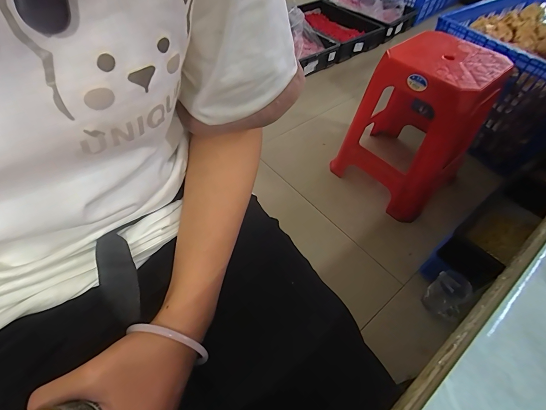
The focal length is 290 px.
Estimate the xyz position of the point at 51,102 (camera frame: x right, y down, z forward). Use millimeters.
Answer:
(-103, -48, 137)

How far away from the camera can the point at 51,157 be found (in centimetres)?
14.7

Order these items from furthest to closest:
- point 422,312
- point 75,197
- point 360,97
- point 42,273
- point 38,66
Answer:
point 360,97 > point 422,312 > point 42,273 > point 75,197 > point 38,66

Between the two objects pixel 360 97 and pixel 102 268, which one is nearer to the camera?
pixel 102 268

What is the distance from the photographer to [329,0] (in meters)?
2.278

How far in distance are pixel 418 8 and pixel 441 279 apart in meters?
2.254

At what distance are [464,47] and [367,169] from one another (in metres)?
0.500

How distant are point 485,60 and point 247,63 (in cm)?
95.6

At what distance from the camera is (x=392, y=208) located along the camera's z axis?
1.115 m

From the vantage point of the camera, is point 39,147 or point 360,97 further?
point 360,97

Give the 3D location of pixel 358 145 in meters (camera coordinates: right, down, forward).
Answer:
(0.336, -0.234, 1.164)

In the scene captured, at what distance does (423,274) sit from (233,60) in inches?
37.21

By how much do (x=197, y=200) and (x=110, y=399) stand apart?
0.494ft

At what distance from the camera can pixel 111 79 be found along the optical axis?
0.475ft

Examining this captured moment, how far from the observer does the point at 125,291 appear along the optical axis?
0.218 meters

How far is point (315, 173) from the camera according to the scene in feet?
4.291

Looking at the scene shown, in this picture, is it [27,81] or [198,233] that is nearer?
[27,81]

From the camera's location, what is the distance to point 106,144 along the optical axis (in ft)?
0.544

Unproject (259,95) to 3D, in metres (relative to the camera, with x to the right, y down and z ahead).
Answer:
(-0.011, -0.089, 0.238)

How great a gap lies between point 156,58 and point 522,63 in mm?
1480

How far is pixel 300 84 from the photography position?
270mm

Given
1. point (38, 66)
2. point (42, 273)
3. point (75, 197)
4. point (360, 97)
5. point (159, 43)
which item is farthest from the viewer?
point (360, 97)

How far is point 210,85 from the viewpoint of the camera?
8.46 inches
